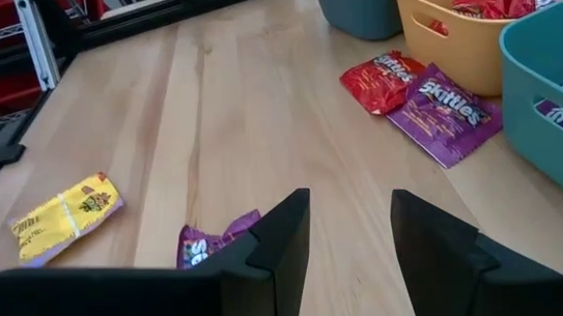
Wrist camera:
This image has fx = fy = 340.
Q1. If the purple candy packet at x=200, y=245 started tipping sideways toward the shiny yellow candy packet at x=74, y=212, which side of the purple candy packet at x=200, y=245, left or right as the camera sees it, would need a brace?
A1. Left

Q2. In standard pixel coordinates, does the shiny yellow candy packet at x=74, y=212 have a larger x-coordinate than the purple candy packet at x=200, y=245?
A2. No

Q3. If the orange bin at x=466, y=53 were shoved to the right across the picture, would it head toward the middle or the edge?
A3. The edge

